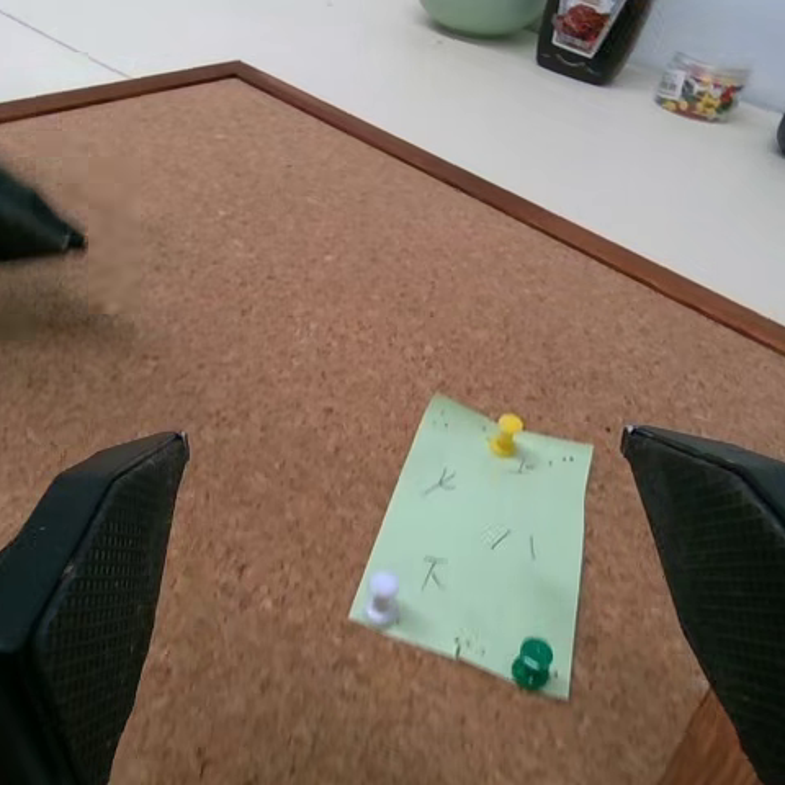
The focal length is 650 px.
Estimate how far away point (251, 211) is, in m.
0.274
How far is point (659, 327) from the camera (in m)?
0.246
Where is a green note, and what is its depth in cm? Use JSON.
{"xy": [484, 548], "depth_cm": 16.3}
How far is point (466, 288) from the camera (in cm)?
25.0
